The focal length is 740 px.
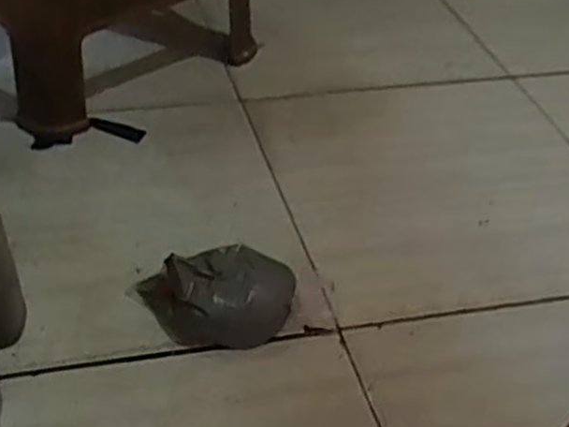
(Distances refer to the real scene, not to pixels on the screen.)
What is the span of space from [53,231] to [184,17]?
46.4cm

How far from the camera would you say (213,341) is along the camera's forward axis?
67.3cm

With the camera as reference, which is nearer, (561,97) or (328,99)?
(328,99)

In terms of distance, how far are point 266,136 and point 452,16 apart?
1.286ft

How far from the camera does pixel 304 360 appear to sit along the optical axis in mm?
668

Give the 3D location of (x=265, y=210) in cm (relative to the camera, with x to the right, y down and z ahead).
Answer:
(-2.4, -0.2, 86.0)

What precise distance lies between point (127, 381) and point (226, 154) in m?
0.355

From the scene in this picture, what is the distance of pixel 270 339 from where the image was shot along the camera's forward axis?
0.675 metres

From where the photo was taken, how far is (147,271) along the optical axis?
72.9 cm

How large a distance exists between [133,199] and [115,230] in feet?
0.176

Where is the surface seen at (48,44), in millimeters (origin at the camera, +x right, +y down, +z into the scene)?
(-280, -197, 874)

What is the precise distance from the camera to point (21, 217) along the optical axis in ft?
2.531

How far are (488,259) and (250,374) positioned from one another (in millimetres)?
361

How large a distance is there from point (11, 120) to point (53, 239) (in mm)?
239

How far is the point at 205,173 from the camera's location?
2.889ft

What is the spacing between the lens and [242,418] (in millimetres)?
634

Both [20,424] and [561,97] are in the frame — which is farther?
[561,97]

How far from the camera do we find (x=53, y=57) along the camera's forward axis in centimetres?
88.0

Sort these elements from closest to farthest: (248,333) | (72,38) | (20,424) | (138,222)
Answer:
1. (20,424)
2. (248,333)
3. (138,222)
4. (72,38)

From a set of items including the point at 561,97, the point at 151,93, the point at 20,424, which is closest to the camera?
the point at 20,424

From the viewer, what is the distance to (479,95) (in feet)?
3.581

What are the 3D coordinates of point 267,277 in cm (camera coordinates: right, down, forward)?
(-1.8, 6.1, 69.6)

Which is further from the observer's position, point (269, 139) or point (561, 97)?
point (561, 97)
